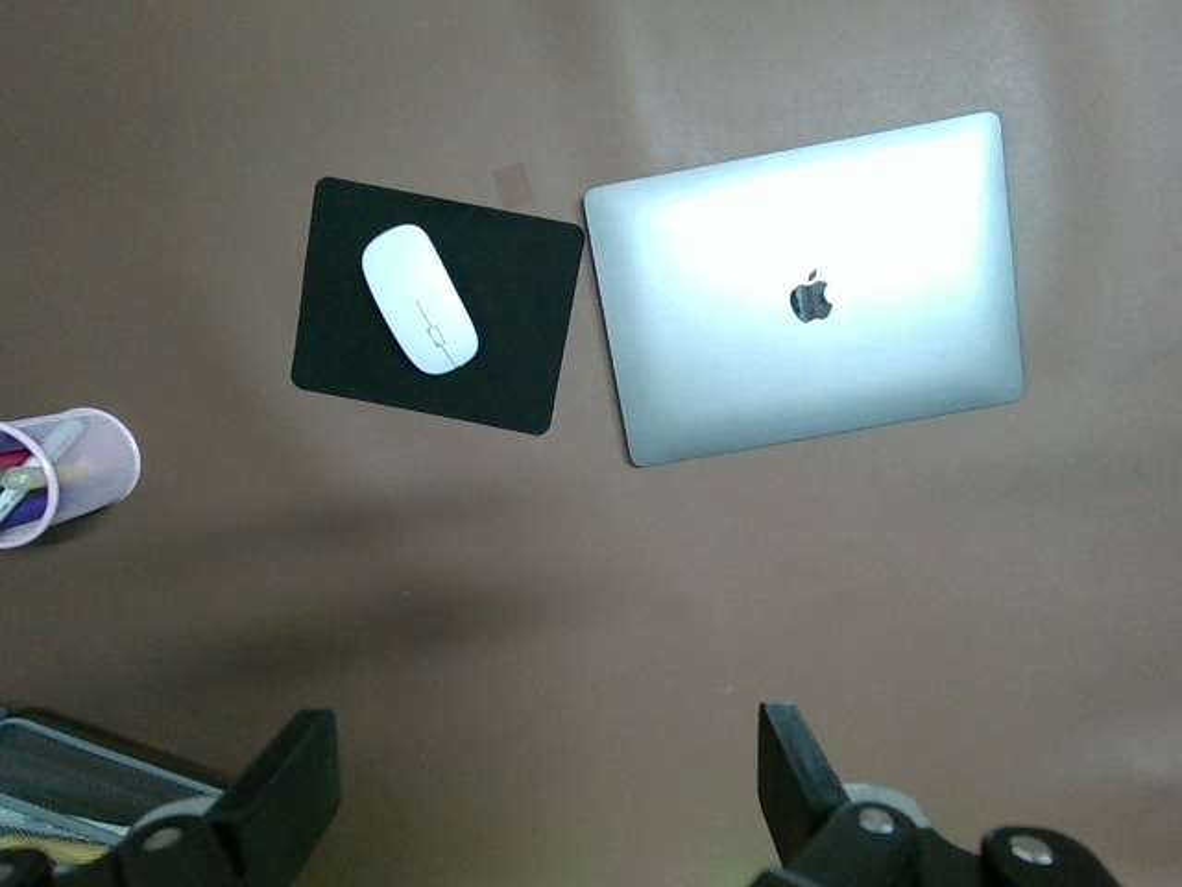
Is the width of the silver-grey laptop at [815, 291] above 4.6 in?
yes
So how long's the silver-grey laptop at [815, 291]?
Somewhere around 0.300 m.
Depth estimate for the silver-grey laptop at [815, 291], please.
It's about 0.527 m away.
